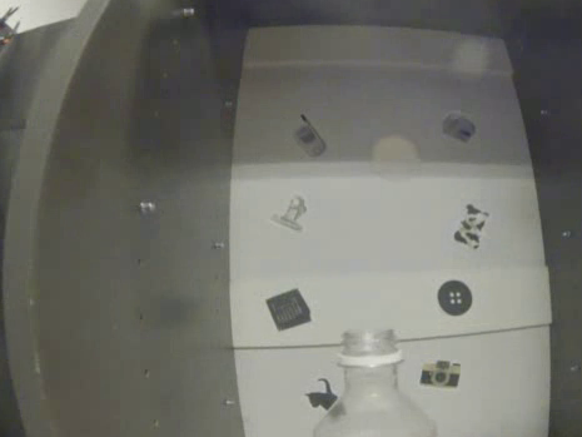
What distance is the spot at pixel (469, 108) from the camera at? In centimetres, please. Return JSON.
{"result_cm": 47.5}
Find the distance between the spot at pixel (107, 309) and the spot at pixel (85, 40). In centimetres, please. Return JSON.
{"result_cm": 13.9}
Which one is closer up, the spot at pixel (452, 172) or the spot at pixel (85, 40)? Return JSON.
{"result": "spot at pixel (85, 40)"}
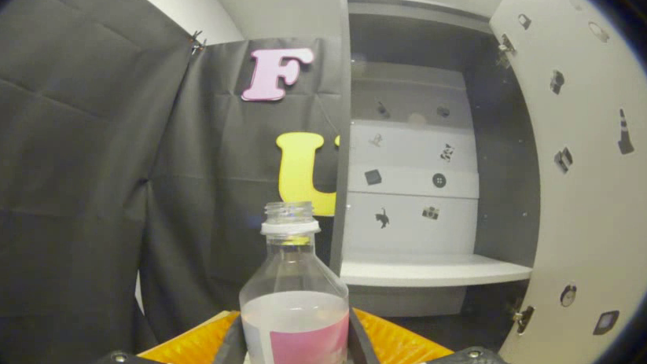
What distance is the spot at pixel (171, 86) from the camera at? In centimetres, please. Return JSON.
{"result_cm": 91.8}
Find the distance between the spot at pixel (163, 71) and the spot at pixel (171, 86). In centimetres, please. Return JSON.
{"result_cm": 9.7}
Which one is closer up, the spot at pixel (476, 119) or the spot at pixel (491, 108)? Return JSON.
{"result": "spot at pixel (491, 108)"}
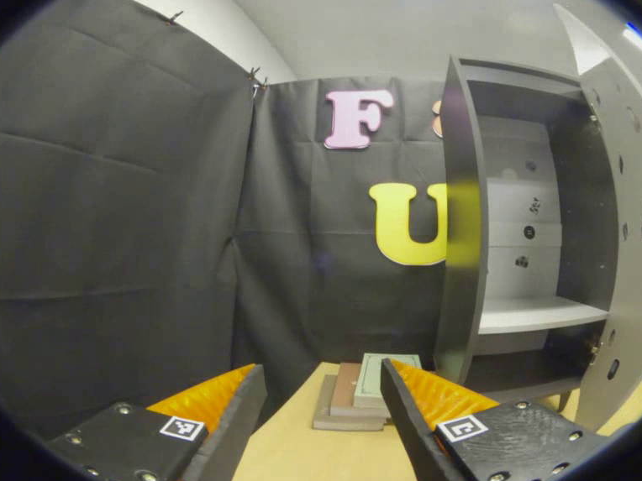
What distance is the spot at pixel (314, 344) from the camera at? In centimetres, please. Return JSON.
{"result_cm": 97.2}
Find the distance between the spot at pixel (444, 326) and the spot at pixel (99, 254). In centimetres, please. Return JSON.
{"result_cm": 93.8}
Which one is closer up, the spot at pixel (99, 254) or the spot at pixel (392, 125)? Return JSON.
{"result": "spot at pixel (99, 254)"}
